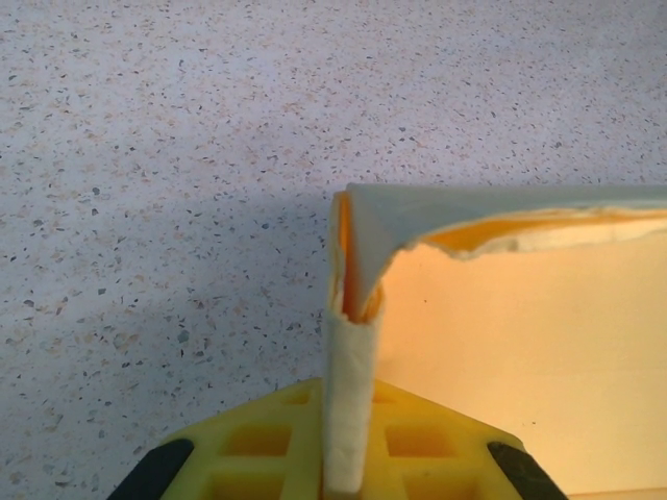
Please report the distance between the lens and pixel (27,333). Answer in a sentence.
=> It's 15.1 cm away.
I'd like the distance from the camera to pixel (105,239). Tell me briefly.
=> Close to 17.6 cm.
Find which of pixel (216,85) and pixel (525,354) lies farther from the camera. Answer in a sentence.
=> The farther one is pixel (216,85).
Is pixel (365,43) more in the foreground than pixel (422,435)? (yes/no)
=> no
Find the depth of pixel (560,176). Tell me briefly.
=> Around 25.1 cm.
